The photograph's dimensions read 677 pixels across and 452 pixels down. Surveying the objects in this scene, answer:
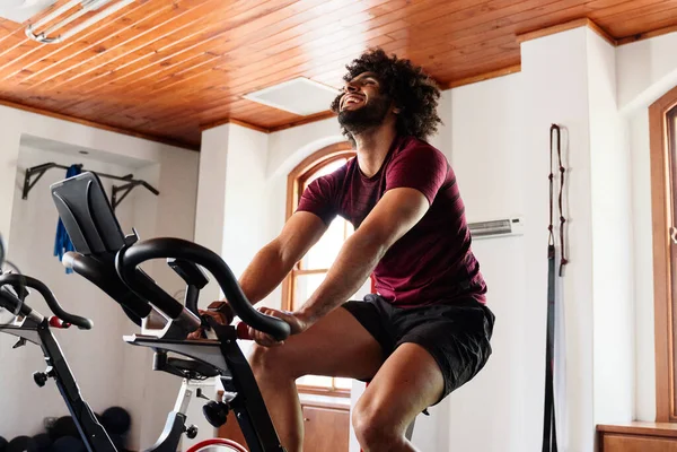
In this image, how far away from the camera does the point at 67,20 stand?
162 inches

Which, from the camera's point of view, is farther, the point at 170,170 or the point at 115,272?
the point at 170,170

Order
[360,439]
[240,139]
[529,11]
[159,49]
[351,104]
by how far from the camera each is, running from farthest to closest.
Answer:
[240,139] > [159,49] > [529,11] > [351,104] > [360,439]

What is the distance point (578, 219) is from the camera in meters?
3.75

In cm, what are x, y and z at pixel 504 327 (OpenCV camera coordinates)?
(92, 56, 423)

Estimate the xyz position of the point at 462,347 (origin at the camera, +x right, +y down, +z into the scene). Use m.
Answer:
(0.30, 0.29, 1.85)

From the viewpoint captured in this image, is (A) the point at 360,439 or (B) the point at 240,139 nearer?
(A) the point at 360,439

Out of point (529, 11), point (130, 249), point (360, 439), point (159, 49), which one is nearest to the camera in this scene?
point (130, 249)

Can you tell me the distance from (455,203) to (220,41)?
2.78m

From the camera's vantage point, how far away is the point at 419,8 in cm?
386

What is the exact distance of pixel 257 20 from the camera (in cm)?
412

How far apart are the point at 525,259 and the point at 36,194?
159 inches

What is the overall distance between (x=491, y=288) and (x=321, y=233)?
234 centimetres

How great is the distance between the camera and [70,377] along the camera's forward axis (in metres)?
2.64

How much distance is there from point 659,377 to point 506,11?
199 cm

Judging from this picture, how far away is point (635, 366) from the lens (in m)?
3.91

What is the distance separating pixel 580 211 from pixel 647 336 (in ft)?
2.47

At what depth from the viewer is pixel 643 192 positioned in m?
4.02

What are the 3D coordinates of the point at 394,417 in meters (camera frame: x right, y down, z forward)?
(0.12, 0.41, 1.64)

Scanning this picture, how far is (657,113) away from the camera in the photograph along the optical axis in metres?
4.01

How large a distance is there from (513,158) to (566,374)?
4.22ft

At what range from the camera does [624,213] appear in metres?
3.98

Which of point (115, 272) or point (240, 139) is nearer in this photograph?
point (115, 272)
